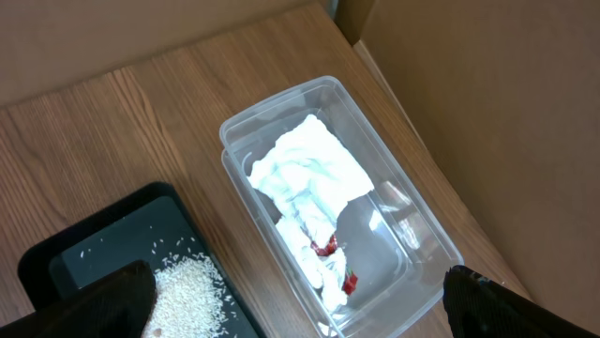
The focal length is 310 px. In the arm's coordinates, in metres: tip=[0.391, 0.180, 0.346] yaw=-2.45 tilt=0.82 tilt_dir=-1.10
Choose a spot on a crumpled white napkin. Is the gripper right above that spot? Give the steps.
Crumpled white napkin: pixel (309, 169)
Spot straight below the gripper: (239, 276)
Gap right in the picture ~ 0.088 m
Gap up in the picture ~ 0.150 m
Picture right, in the arm's axes = (cos(yaw), sin(yaw)) = (cos(-2.45), sin(-2.45)) = (-0.770, -0.638)
Picture up, in the arm's axes = (-sin(yaw), cos(yaw)) = (0.638, -0.770)
Move = gap right * picture right + gap up * picture up = 0.088 * (-0.770, -0.638) + 0.150 * (0.638, -0.770) = (0.028, -0.172) m
New position = tip + move = (0.391, 0.180) + (0.028, -0.172) = (0.419, 0.008) m
Length of the move = sqrt(0.028**2 + (-0.172)**2) = 0.174 m
Lined up (within 0.02 m)? 0.174 >= 0.02, so no
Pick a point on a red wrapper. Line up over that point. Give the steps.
Red wrapper: pixel (327, 249)
Spot straight below the gripper: (239, 276)
Gap right in the picture ~ 0.112 m
Gap up in the picture ~ 0.036 m
Picture right, in the arm's axes = (cos(yaw), sin(yaw)) = (cos(-2.45), sin(-2.45)) = (-0.770, -0.638)
Picture up, in the arm's axes = (-sin(yaw), cos(yaw)) = (0.638, -0.770)
Move = gap right * picture right + gap up * picture up = 0.112 * (-0.770, -0.638) + 0.036 * (0.638, -0.770) = (-0.063, -0.099) m
New position = tip + move = (0.391, 0.180) + (-0.063, -0.099) = (0.328, 0.081) m
Length of the move = sqrt((-0.063)**2 + (-0.099)**2) = 0.117 m
Lined up before moving (within 0.02 m)? 0.117 >= 0.02, so no
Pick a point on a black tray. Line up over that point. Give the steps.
Black tray: pixel (103, 245)
Spot straight below the gripper: (239, 276)
Gap right in the picture ~ -0.178 m
Gap up in the picture ~ 0.034 m
Picture right, in the arm's axes = (cos(yaw), sin(yaw)) = (cos(-2.45), sin(-2.45)) = (-0.770, -0.638)
Picture up, in the arm's axes = (-sin(yaw), cos(yaw)) = (0.638, -0.770)
Move = gap right * picture right + gap up * picture up = -0.178 * (-0.770, -0.638) + 0.034 * (0.638, -0.770) = (0.159, 0.087) m
New position = tip + move = (0.391, 0.180) + (0.159, 0.087) = (0.550, 0.267) m
Length of the move = sqrt(0.159**2 + 0.087**2) = 0.181 m
Lined up before moving (within 0.02 m)? 0.181 >= 0.02, so no
